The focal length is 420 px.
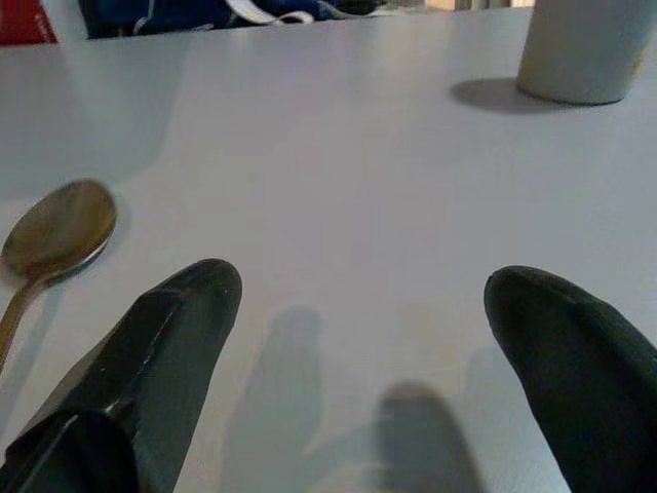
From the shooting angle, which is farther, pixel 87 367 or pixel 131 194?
pixel 131 194

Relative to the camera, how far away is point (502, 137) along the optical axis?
0.24m

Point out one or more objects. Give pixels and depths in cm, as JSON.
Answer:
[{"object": "spoon", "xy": [56, 226], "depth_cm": 15.9}]

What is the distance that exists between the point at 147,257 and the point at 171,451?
0.11 metres

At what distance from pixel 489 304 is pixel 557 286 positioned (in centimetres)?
2.1

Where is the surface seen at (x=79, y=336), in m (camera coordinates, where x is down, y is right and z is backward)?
(0.029, -0.080, -0.131)

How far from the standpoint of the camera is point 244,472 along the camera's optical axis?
0.10 meters

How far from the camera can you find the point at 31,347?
128mm

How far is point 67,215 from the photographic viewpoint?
0.16 m

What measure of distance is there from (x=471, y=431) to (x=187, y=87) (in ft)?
1.06

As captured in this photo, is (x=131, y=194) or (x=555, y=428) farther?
(x=131, y=194)

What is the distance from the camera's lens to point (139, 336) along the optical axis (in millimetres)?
66

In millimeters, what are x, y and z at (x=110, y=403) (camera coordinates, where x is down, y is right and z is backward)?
(22, -30, -56)

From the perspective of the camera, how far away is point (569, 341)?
0.241ft

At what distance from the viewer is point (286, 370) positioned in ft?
0.40

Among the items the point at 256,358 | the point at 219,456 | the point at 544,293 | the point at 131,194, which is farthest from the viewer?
the point at 131,194

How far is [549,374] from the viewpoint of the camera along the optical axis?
0.08 meters

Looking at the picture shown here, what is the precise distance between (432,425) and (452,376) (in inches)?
0.64
